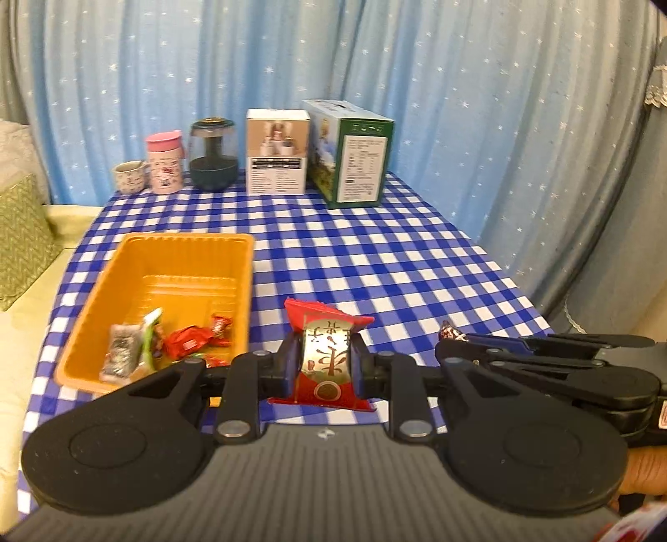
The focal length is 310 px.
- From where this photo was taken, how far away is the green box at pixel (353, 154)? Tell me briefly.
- Approximately 609 mm.
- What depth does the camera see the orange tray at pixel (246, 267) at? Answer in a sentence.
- It's 398 mm away.
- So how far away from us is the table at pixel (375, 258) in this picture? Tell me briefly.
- Somewhere near 549 mm.
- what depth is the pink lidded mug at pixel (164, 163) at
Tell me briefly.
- Maybe 632 mm.
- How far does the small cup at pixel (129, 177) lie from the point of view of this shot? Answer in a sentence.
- It's roughly 623 mm from the lens.
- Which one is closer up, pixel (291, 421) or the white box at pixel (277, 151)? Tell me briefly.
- Looks like pixel (291, 421).
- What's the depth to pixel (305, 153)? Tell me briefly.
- Depth: 661 mm.
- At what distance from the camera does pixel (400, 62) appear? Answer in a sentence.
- It's about 773 mm away.
